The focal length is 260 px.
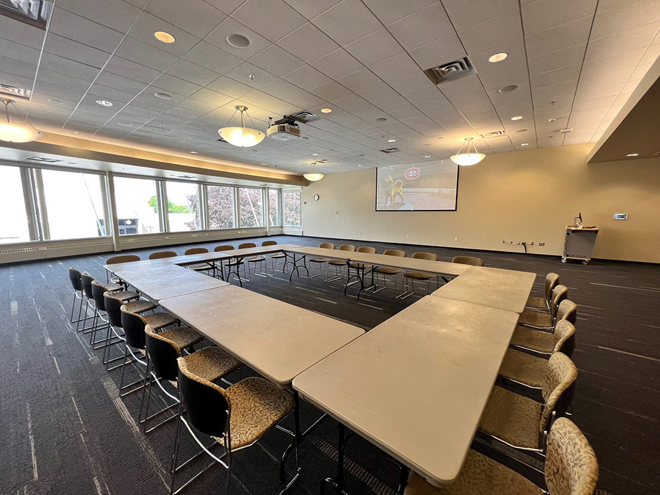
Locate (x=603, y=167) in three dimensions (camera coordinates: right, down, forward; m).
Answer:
(7.49, -2.18, 7.08)

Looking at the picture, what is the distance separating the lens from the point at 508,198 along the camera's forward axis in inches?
332

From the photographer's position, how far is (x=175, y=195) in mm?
10758

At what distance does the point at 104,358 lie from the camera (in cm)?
279

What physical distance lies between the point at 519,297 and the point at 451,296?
0.61 m

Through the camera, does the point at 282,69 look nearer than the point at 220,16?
No

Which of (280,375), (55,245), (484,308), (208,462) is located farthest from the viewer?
(55,245)

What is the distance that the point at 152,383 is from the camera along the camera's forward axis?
246 centimetres

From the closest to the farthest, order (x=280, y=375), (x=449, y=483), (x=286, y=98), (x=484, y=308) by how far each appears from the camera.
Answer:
(x=449, y=483), (x=280, y=375), (x=484, y=308), (x=286, y=98)

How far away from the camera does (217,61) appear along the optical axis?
3152 mm

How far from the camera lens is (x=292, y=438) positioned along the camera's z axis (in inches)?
73.5

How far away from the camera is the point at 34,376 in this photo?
248 cm

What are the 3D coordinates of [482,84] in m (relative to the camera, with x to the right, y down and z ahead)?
(2.19, -2.35, 3.73)

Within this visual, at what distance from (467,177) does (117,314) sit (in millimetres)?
10020

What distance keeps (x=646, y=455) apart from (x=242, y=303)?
9.96ft

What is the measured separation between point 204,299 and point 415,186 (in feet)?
31.2

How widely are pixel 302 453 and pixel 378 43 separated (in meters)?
3.87

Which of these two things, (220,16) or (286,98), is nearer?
(220,16)

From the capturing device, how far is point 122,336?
3.16 m

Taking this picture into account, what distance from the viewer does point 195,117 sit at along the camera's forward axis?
5078 millimetres

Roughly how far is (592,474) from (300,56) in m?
3.90

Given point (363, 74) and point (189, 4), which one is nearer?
point (189, 4)

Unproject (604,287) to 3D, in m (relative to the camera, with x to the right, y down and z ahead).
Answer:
(5.44, 0.79, 5.13)
